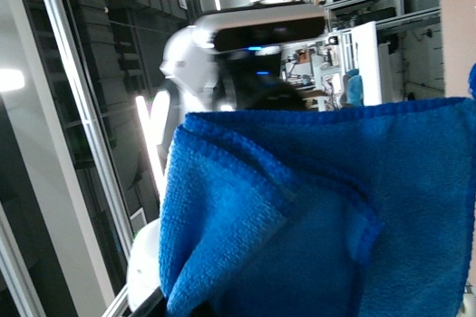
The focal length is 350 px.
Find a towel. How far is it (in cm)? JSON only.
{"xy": [329, 220], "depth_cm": 14.2}
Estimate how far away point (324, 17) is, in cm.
23.6
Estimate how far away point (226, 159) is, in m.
0.128
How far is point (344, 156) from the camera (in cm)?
14.3
